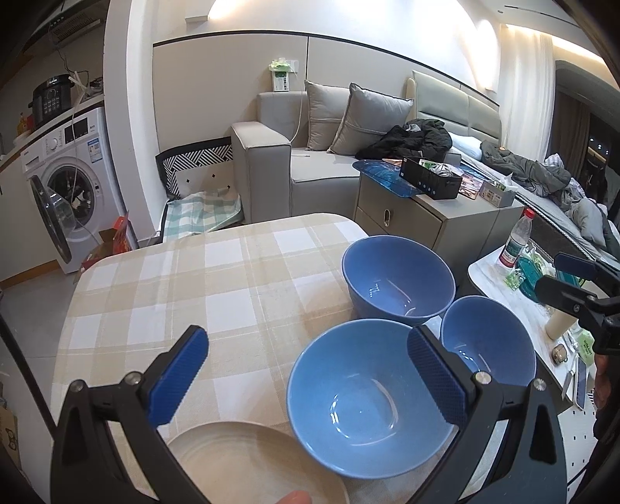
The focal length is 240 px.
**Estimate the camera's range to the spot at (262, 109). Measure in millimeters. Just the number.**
1273

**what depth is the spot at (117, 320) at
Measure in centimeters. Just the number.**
30.5

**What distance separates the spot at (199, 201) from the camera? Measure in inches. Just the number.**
54.9

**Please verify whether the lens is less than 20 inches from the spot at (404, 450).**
Yes

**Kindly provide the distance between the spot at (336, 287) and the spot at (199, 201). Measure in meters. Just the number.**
1.311

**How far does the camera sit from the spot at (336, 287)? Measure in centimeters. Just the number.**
40.0

